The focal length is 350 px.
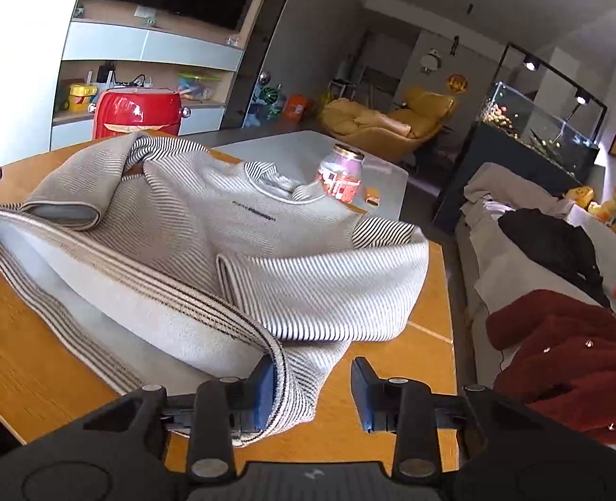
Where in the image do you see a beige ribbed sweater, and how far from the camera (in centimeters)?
[239, 235], 35.2 centimeters

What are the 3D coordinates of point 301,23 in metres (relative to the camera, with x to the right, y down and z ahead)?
(-0.090, -2.709, 3.566)

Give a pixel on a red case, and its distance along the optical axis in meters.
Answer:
(140, 113), 0.803 meters

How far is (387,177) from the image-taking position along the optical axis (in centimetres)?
149.1

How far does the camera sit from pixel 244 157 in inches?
40.87

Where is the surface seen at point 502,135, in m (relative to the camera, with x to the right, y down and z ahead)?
(1.377, -0.856, 2.166)

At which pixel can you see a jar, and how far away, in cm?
(341, 174), 90.5 cm

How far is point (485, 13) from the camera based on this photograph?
364.2 centimetres

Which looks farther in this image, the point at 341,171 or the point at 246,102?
the point at 246,102

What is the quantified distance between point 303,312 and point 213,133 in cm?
289.2

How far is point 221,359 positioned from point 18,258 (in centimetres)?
17.8

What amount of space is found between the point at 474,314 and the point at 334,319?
51.29 inches

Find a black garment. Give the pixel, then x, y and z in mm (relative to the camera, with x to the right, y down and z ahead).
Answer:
(551,240), at (978, -62, 1181)

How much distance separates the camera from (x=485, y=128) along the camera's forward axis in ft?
7.196

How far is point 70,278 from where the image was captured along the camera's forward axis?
6.93 inches

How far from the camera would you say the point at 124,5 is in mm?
1470

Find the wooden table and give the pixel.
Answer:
(3, 339)

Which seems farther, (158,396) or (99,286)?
(99,286)

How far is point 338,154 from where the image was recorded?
902 mm

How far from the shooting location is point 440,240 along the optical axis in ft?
7.604

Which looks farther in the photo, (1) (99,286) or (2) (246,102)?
(2) (246,102)

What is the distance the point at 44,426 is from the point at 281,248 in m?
0.269

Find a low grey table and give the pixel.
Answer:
(286,150)
